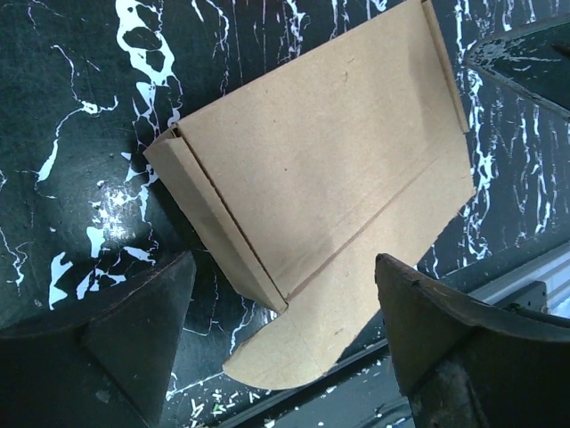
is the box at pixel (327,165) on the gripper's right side yes
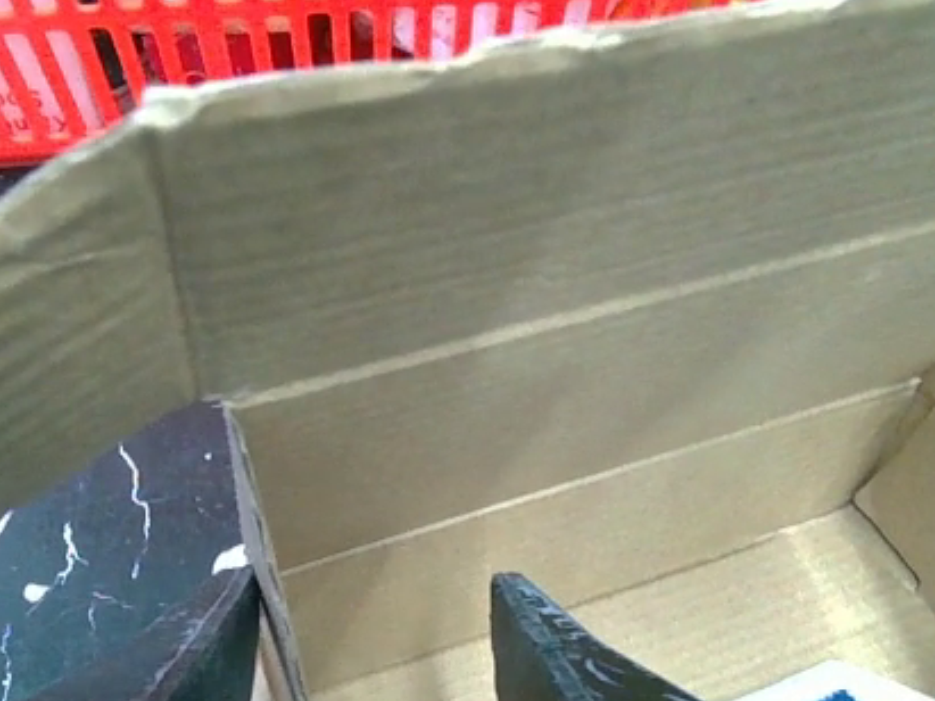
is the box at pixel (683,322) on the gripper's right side yes
